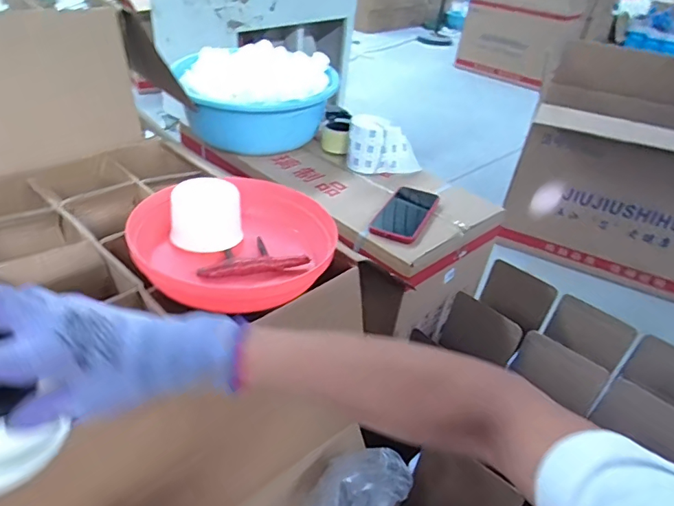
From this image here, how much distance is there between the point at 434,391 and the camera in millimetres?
330

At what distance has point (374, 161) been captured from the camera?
0.984 meters

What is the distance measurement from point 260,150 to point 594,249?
139.0 cm

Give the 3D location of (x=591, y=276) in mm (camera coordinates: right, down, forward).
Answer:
(894, 81, 1750)

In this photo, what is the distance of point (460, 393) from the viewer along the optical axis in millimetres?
329

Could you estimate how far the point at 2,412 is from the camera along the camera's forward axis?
30.4 cm

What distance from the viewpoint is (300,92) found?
1126 millimetres

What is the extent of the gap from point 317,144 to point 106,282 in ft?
2.096

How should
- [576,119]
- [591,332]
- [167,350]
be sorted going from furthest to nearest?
[576,119] > [591,332] > [167,350]

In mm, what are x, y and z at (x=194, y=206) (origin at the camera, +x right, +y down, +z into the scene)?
(-169, -55, 554)

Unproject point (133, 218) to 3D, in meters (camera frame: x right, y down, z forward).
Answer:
(-0.227, -0.038, 0.517)

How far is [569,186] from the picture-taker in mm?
1617

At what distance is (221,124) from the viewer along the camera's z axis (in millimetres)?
947

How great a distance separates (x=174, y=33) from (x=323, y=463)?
1973 mm

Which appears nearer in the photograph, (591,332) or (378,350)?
(378,350)

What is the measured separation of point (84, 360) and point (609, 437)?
30.9cm

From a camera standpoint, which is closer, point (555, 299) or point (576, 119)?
point (555, 299)

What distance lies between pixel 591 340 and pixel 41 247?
976 millimetres

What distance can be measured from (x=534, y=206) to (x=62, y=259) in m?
1.595

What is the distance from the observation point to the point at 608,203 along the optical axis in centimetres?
158.7

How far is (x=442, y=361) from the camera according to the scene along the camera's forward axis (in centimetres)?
34.0

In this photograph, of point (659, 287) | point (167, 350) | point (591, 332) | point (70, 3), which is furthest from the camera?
point (659, 287)

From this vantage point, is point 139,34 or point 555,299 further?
point 555,299
